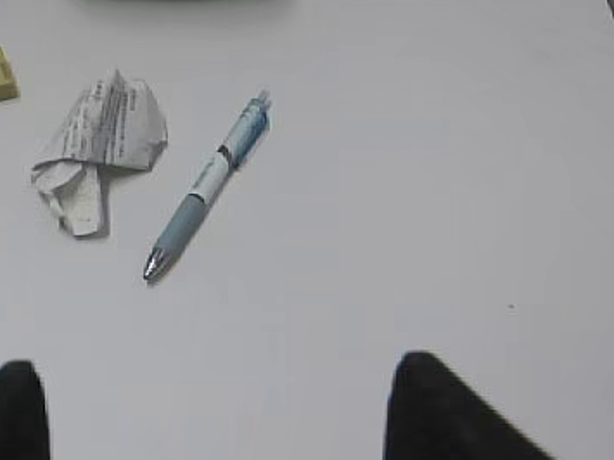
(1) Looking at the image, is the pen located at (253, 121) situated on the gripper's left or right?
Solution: Right, I think.
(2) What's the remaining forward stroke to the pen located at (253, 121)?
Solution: Around 35.3 centimeters to go.
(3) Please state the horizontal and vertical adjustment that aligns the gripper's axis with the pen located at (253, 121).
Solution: Move the gripper 2.3 centimeters right and 5.8 centimeters down.
